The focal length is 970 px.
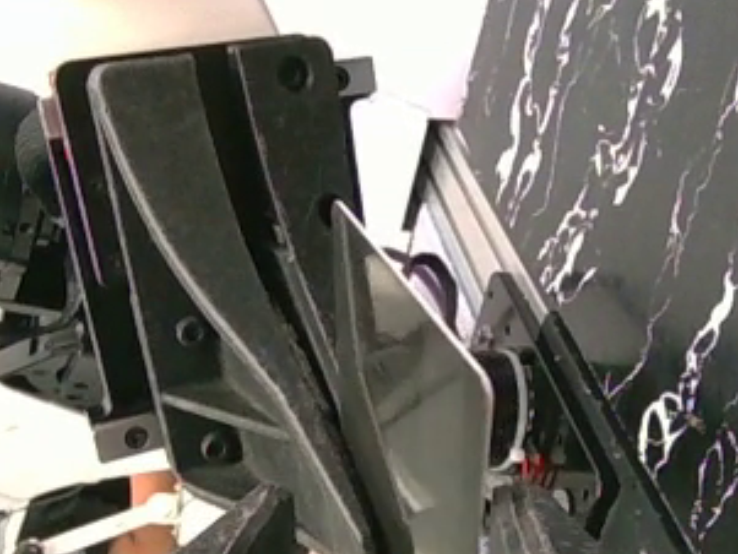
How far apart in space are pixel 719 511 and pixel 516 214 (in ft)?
0.891

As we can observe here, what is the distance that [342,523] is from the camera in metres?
0.180

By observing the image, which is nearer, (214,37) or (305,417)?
(305,417)

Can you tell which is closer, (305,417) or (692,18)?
(305,417)

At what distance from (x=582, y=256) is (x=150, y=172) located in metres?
0.305

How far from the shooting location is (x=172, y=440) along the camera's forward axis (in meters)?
0.233

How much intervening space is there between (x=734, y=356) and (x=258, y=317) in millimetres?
206

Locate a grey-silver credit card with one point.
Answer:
(422, 405)

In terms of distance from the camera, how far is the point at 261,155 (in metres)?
0.218

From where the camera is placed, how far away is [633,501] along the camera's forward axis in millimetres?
395

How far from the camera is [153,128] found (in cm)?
21.3

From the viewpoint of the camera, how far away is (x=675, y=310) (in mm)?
381

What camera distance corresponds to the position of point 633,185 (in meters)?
0.429

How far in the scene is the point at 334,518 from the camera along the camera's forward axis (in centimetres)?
18.4

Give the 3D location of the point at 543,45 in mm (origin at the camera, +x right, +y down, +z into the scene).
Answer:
(100, -131, 560)

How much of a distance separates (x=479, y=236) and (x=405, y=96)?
149 mm

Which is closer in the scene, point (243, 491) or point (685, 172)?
point (243, 491)

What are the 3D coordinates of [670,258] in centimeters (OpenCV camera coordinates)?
(12.3, -0.7, 38.9)
